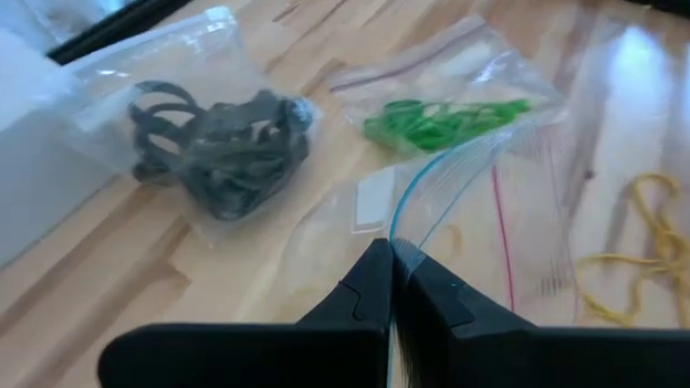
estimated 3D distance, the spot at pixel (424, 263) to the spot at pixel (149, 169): 0.205 m
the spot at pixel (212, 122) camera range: 0.242 m
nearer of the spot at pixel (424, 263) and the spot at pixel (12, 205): The spot at pixel (424, 263)
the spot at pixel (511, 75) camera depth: 0.353 m
